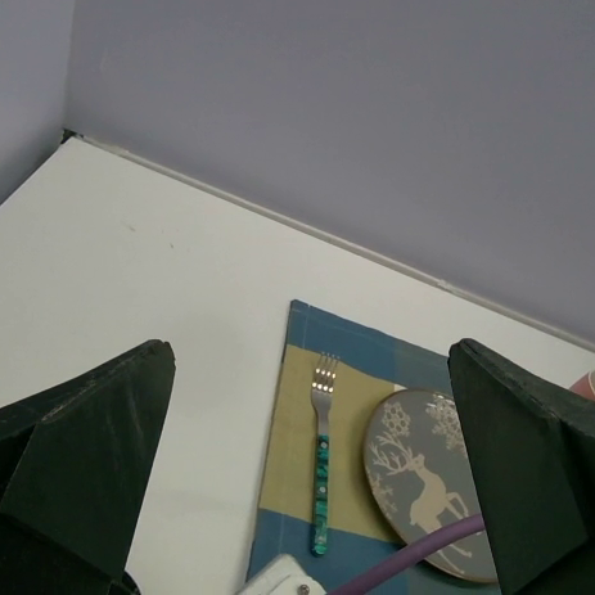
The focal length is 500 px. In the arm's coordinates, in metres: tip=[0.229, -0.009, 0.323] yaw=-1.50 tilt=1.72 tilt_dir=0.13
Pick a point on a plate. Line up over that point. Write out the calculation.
Plate: at (418, 465)
Where the gripper would land: below the image
Gap right in the image ≈ 0.247 m
Gap up in the image ≈ 0.176 m
Image right, in the arm's axes = (cos(yaw), sin(yaw)) = (cos(-1.50), sin(-1.50)) = (0.071, -0.997)
Image up, in the arm's axes = (-sin(yaw), cos(yaw)) = (0.997, 0.071)
Move = gap right · image right + gap up · image up = 0.247 · (0.071, -0.997) + 0.176 · (0.997, 0.071) = (0.193, -0.234) m
Goal = tip + move = (0.229, -0.009) + (0.193, -0.234) = (0.422, -0.243) m
Distance to move = √(0.193² + (-0.234)²) = 0.303 m
Lined up before the move (within 0.02 m)? 0.303 ≥ 0.02, so no
